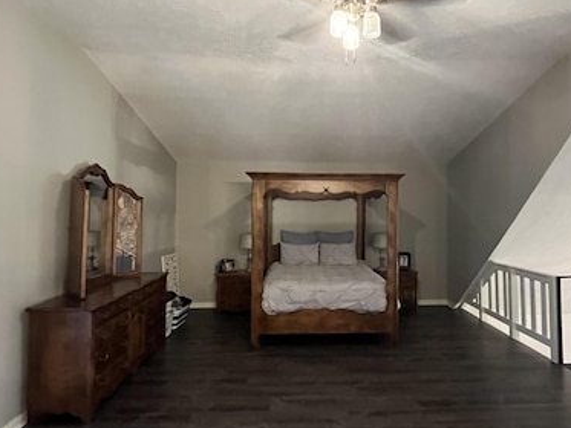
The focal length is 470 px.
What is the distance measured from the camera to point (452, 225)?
6915 mm

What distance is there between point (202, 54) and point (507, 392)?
12.0ft

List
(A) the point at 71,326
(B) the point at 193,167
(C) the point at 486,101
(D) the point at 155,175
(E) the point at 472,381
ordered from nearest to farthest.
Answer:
(A) the point at 71,326 → (E) the point at 472,381 → (C) the point at 486,101 → (D) the point at 155,175 → (B) the point at 193,167

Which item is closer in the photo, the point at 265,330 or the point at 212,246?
the point at 265,330

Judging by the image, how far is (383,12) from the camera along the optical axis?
3.08 meters

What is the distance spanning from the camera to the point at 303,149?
645 cm

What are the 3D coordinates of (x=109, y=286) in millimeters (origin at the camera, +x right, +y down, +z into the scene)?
(-1480, 614, 4166)

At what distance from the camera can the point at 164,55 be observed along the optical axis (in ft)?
13.2

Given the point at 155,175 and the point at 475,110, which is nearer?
the point at 475,110

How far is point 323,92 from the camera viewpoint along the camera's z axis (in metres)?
4.73

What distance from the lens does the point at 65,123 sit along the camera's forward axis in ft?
12.2

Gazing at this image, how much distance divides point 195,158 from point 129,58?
3.04 m

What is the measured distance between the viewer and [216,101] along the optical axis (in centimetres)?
504

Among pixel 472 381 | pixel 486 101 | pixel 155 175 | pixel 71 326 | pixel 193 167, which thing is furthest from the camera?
pixel 193 167

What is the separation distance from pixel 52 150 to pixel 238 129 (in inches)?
103

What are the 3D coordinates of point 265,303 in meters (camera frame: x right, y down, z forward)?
(-0.20, 0.94, 5.05)

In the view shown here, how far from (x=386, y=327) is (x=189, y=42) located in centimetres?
339

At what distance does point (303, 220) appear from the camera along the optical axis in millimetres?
7201

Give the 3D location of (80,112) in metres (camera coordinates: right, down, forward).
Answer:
(-1.66, -0.83, 3.99)

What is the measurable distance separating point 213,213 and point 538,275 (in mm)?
4522

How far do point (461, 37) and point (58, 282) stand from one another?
3.53 m

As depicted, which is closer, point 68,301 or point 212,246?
point 68,301

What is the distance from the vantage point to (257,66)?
418cm
